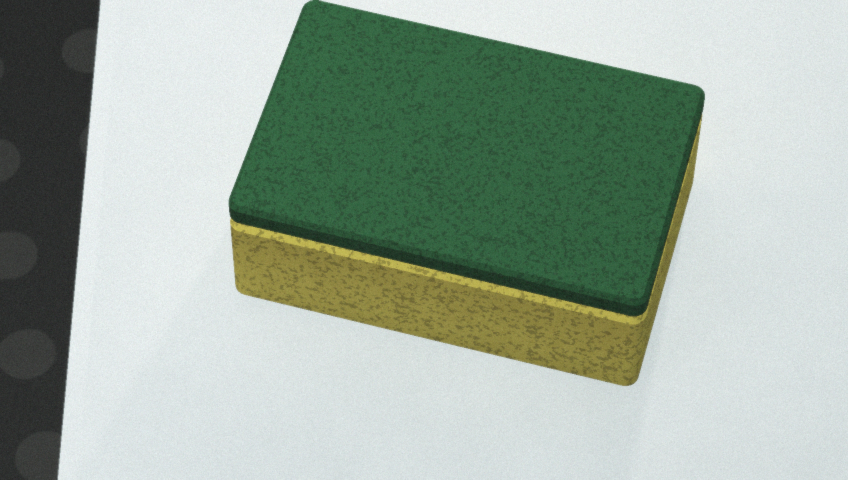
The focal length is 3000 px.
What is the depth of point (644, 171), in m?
0.616
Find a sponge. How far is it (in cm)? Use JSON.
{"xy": [466, 191], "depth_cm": 61.2}
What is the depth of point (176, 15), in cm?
68.0
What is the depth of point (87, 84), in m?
1.280
